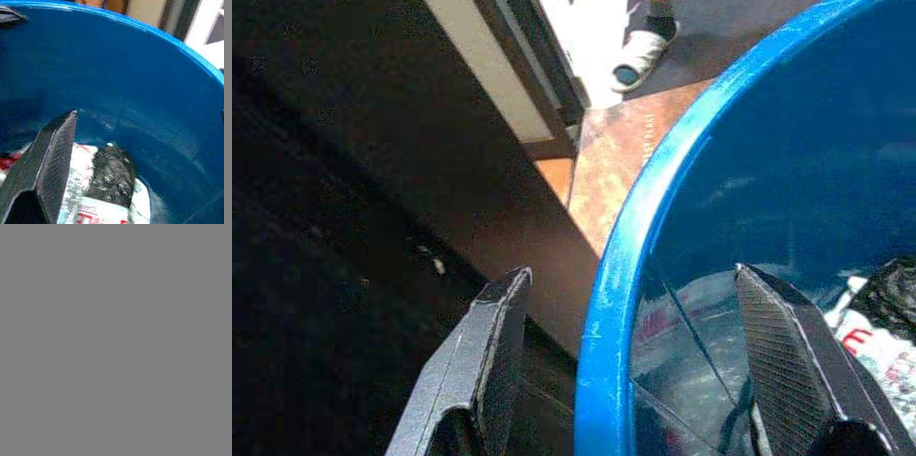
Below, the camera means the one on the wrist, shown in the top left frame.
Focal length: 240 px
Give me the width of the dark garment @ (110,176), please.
I'd say 57 mm.
